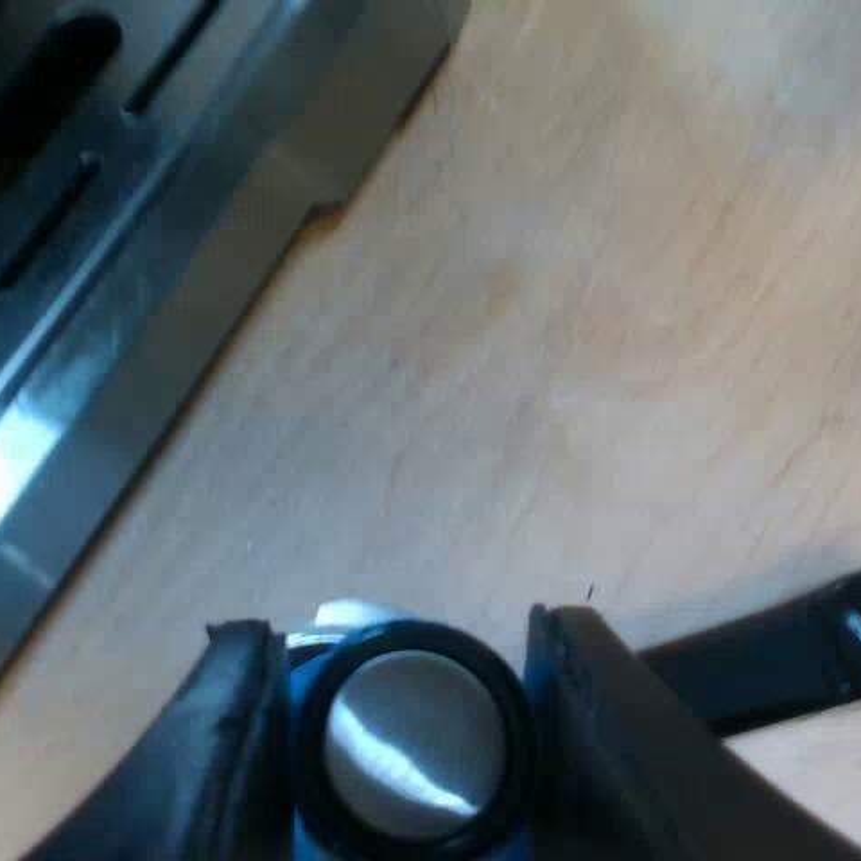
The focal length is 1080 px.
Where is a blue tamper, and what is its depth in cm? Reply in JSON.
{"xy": [408, 745], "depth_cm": 10.4}
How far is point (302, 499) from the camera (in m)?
0.265
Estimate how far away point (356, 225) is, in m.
0.293
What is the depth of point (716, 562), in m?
0.254
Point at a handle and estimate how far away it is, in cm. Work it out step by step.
Position in the image: (793, 650)
Edge pixels: (786, 602), (815, 713)
Span in the image = √((815 - 786)² + (713 - 602)²) = 115 px
Real span ≈ 2.2 cm
Depth = focal length × real span / span in the image = 1080 × 2.2 / 115 = 20.7 cm
